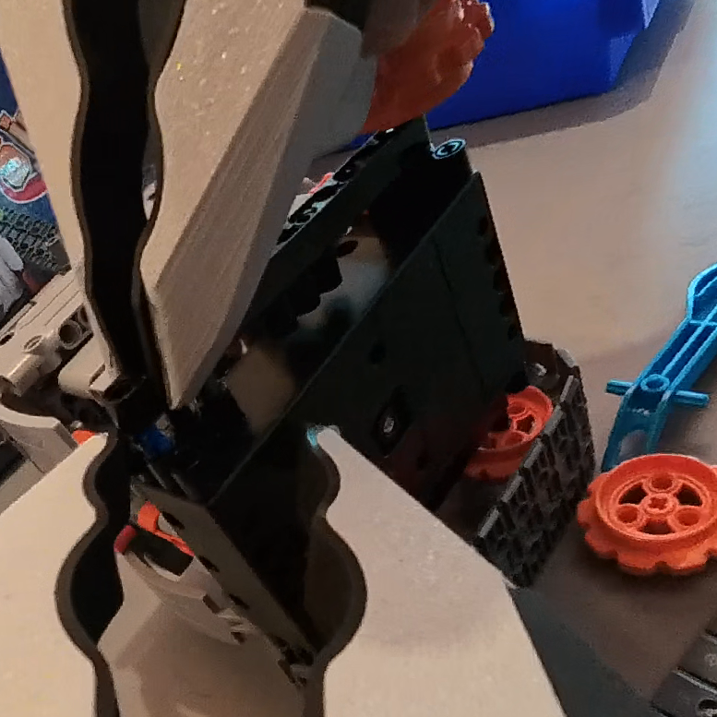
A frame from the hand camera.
Q1. Which of pixel (225, 679) or pixel (699, 710) is the shorter distance from the camera?
A1. pixel (699, 710)

Q2. Which of pixel (575, 346) or pixel (628, 216) is the shorter distance from the camera?
A2. pixel (575, 346)

Q3. How far is pixel (225, 679) from pixel (699, 710) (inches)? Round it.
A3. 5 in

Q4. What is the distance between pixel (628, 216) and pixel (575, 346), measured point to point (inches)? Round it.
A4. 3 in

